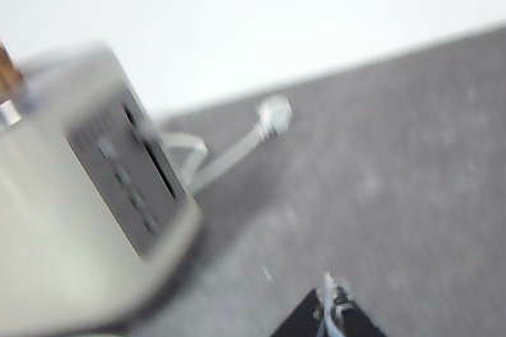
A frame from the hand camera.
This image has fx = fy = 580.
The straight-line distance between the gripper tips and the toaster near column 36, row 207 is 12.3 inches.
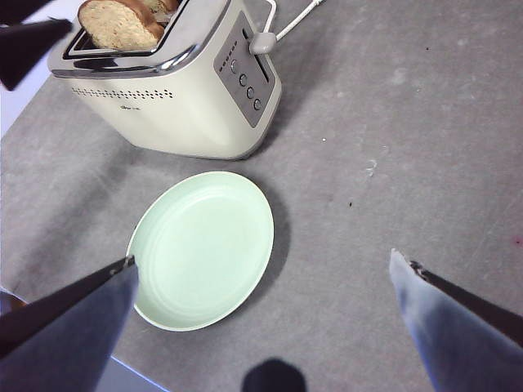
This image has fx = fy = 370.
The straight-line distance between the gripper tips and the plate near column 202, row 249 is 13.1 inches.
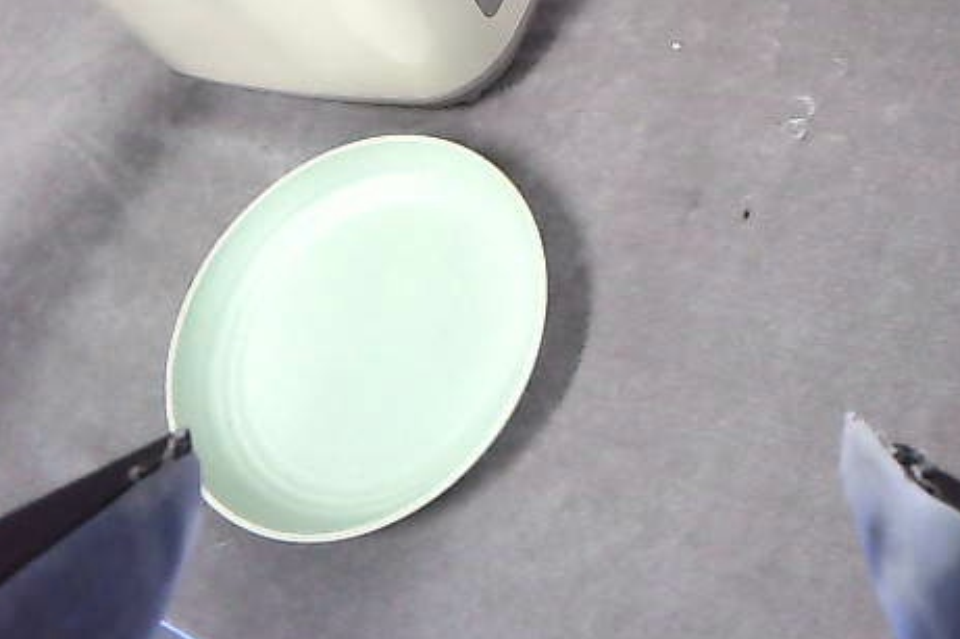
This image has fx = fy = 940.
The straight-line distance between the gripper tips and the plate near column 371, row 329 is 12.8 inches.
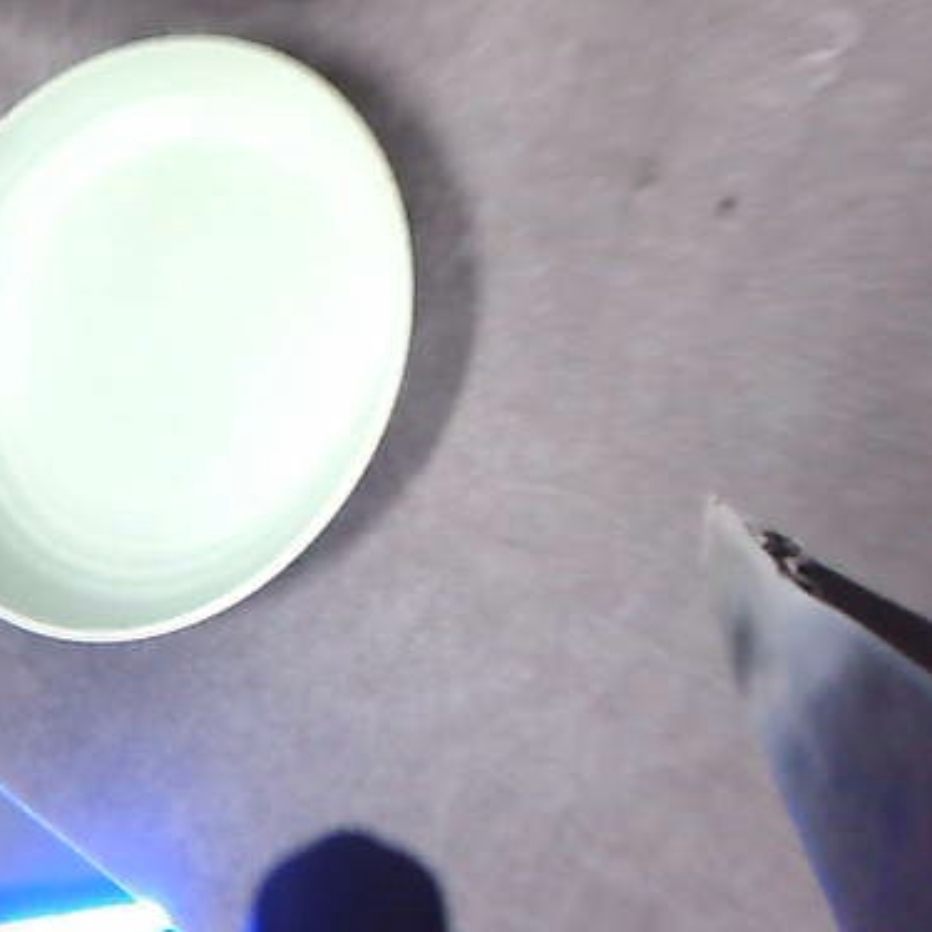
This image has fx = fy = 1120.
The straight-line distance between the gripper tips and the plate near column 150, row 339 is 10.0 inches.
